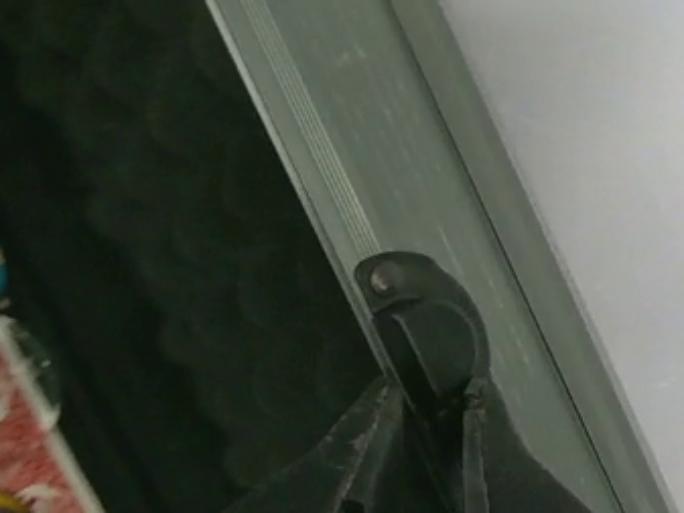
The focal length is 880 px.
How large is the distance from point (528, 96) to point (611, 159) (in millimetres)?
44

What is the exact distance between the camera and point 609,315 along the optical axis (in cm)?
38.5

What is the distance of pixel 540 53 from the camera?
0.355 metres

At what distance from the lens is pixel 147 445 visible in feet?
1.133

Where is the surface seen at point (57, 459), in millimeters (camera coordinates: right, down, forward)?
(-104, 76, 342)

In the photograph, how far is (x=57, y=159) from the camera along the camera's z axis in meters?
0.338

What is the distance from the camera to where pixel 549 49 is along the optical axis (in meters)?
0.351

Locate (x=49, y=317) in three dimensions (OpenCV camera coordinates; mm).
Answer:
(-105, 23, 339)

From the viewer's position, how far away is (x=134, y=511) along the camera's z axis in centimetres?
34.7

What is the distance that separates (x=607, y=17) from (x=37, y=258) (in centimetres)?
23.0

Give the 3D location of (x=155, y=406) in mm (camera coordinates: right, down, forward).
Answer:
(-69, 57, 342)

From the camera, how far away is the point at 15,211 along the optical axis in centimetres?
33.3

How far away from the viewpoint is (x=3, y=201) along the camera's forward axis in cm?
33.3

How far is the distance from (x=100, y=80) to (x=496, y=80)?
15.8 cm

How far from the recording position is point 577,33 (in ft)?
1.118

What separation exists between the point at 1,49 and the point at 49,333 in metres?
0.103

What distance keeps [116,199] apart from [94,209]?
0.013 m
